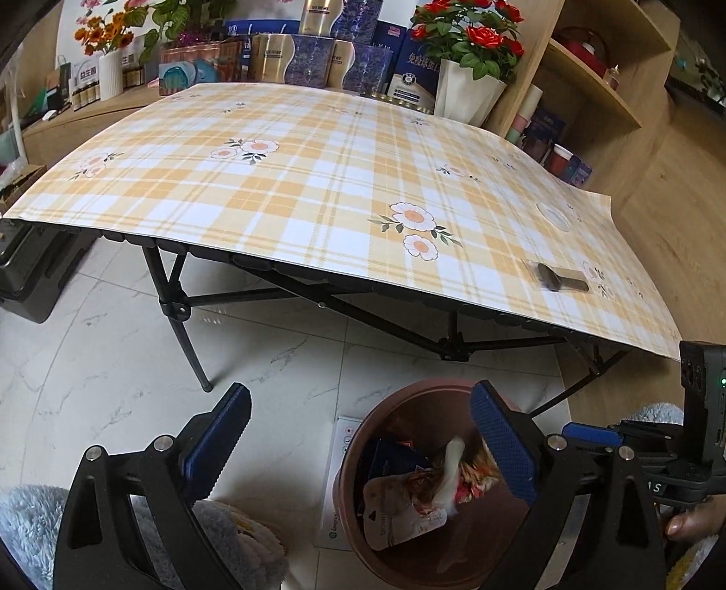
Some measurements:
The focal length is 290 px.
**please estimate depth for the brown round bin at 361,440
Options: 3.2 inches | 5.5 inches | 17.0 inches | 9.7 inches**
9.7 inches

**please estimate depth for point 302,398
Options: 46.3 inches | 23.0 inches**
23.0 inches

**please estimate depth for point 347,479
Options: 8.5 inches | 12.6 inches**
8.5 inches

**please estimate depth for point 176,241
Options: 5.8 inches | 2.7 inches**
5.8 inches

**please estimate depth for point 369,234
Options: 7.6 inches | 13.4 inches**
7.6 inches

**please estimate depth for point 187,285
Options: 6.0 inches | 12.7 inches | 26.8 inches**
26.8 inches

